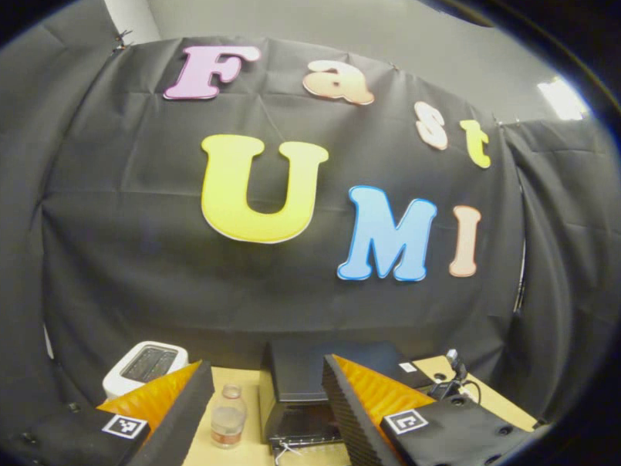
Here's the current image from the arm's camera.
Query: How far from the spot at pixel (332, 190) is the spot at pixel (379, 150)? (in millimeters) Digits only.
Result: 251
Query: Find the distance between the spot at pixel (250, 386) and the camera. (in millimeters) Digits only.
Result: 563
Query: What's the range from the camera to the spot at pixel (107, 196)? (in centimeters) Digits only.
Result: 52.6
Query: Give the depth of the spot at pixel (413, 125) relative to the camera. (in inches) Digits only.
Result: 31.9
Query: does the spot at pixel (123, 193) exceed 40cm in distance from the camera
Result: Yes
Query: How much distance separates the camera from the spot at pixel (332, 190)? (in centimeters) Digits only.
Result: 73.1
